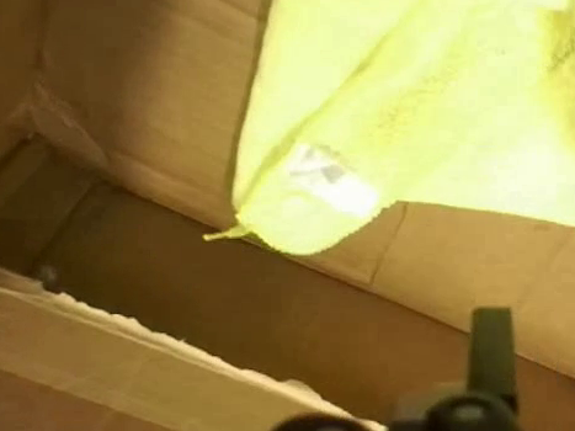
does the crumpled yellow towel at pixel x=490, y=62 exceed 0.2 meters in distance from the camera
Yes.
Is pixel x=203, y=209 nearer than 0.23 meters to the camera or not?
No.
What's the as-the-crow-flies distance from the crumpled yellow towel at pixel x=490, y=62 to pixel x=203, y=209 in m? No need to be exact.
0.17
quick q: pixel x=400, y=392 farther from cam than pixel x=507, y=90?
Yes.
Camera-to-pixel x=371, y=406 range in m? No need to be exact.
0.38
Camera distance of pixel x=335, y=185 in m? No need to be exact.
0.37
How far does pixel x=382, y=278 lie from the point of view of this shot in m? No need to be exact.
0.43
